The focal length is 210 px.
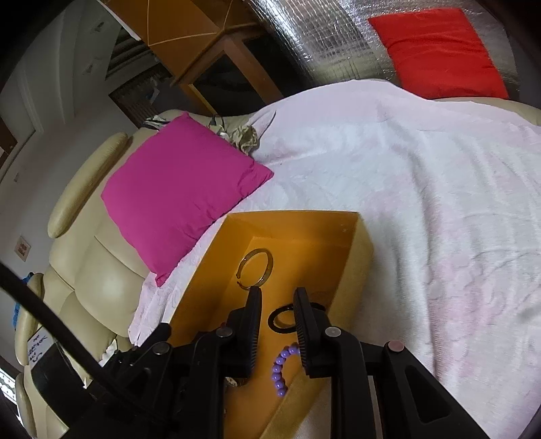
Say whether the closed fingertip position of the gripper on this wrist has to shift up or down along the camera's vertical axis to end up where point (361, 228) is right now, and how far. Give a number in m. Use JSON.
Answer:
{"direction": "up", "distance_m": 0.044}

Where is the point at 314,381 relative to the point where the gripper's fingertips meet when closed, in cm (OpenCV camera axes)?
(3.1, 7.9, 0.4)

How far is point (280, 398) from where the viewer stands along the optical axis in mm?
158

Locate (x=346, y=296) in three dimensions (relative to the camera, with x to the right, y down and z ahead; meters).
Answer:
(0.057, 0.047, 0.151)

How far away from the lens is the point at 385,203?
0.760 ft

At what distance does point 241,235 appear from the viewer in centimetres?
31.2

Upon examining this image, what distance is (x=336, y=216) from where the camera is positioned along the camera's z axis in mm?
181

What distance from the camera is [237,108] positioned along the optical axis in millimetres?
805

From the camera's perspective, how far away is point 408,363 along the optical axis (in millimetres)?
52

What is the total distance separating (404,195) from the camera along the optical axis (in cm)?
21.9

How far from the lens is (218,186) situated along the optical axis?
1.421ft

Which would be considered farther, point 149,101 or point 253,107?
point 149,101

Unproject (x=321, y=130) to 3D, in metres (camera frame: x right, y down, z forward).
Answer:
(0.108, -0.241, 0.415)

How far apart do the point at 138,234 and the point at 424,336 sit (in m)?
0.543

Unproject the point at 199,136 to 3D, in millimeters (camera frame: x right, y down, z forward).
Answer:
(-193, -261, 468)

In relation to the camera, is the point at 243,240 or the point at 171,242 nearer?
the point at 243,240

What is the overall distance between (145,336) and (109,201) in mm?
377

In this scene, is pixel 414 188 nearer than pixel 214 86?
Yes

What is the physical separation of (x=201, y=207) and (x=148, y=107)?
15.166 ft

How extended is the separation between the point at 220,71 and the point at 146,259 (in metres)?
0.776

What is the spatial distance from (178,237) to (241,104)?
27.43 inches

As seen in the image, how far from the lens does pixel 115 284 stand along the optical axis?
18.02 inches

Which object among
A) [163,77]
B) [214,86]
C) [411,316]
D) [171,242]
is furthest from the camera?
[163,77]

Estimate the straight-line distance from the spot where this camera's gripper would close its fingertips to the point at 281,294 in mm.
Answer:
109

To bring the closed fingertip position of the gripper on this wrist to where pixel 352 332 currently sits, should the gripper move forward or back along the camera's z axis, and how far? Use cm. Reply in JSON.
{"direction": "forward", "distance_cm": 4.1}

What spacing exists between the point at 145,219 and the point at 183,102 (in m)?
4.164

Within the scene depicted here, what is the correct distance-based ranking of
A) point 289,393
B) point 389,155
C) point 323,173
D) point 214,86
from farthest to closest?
point 214,86
point 323,173
point 389,155
point 289,393
